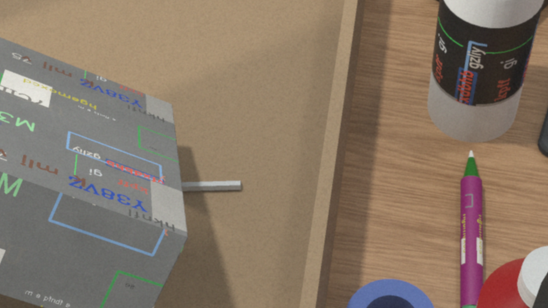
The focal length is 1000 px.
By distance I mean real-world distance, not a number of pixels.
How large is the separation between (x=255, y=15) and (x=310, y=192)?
16.0cm

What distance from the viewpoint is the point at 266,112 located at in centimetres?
68.7

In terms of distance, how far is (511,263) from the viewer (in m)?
0.508

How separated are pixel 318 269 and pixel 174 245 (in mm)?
93

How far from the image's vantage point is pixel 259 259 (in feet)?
2.046

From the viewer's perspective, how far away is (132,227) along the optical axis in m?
0.473

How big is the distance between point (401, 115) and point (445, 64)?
71 mm

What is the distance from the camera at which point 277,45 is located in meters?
0.720

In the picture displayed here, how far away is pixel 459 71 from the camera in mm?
614

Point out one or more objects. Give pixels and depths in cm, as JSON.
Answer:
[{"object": "marker", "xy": [471, 241], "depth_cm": 61.1}]

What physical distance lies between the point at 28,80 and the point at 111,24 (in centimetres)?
18.6

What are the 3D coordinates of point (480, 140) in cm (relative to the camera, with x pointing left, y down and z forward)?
(-13.7, -0.9, 66.6)

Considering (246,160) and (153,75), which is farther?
(153,75)

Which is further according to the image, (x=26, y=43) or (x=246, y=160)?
(x=26, y=43)

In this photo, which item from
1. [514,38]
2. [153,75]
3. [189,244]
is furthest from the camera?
[153,75]

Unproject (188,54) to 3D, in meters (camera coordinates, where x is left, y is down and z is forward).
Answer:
(0.061, -0.071, 0.720)

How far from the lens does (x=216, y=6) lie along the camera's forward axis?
744 millimetres

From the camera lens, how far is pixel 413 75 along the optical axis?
2.303 feet
